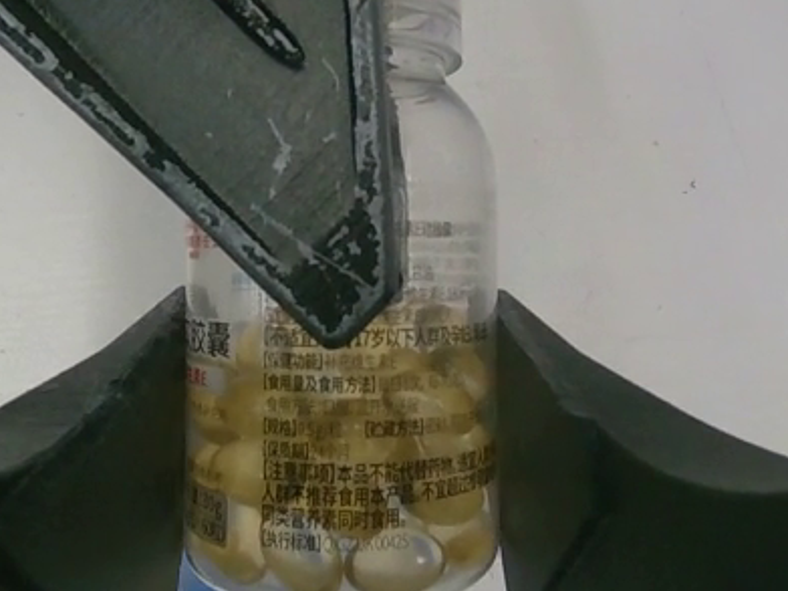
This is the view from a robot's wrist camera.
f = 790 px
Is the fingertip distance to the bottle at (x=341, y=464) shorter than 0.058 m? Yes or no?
yes
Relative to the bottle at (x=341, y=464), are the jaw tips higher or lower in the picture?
higher
